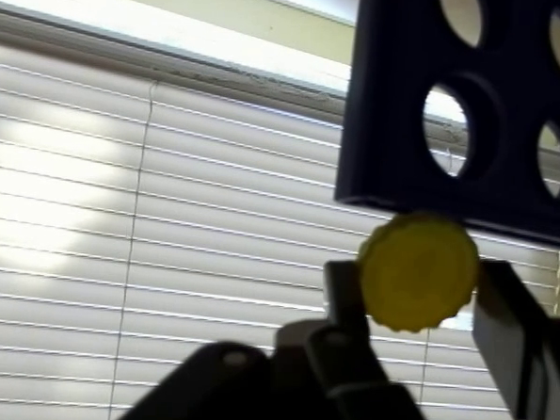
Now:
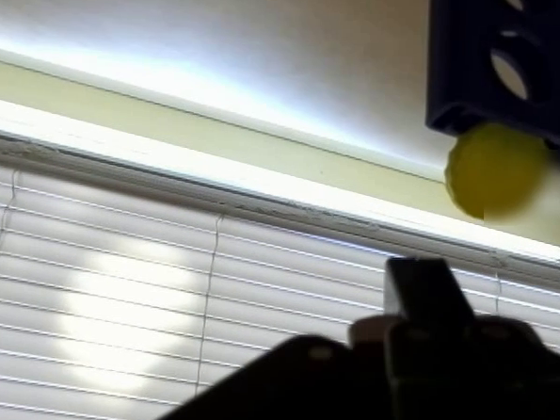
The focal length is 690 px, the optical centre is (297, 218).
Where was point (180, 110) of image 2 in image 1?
out of view
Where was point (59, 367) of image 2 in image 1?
out of view
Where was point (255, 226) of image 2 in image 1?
[193, 94]
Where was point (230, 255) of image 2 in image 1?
[164, 126]
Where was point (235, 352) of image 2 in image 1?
[171, 230]
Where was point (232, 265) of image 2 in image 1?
[168, 137]
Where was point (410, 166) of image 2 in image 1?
hidden
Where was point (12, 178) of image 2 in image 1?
out of view
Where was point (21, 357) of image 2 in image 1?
out of view
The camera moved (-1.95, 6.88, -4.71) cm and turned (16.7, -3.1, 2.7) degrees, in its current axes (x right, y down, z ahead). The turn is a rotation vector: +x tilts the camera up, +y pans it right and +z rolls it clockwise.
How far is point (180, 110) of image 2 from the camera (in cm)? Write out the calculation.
Same point in image 1: out of view, so can't triangulate
Depth ≈ 74.8 cm
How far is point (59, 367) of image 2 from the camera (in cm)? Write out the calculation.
Same point in image 1: out of view, so can't triangulate
Depth ≈ 58.6 cm
